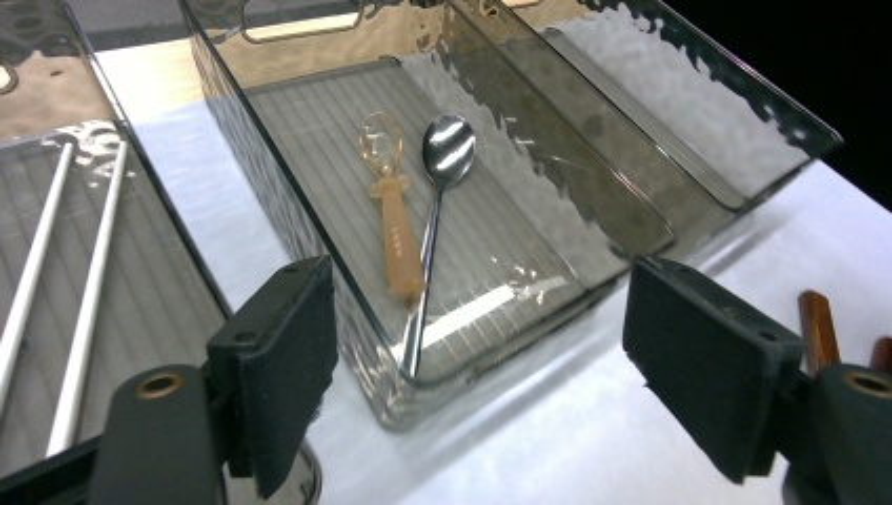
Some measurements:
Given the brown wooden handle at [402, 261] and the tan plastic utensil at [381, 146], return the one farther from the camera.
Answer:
The tan plastic utensil is more distant.
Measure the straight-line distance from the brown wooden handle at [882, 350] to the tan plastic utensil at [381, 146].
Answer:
Somewhere around 36.1 cm.
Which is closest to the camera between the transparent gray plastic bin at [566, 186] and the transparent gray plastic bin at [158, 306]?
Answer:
The transparent gray plastic bin at [158, 306] is closer to the camera.
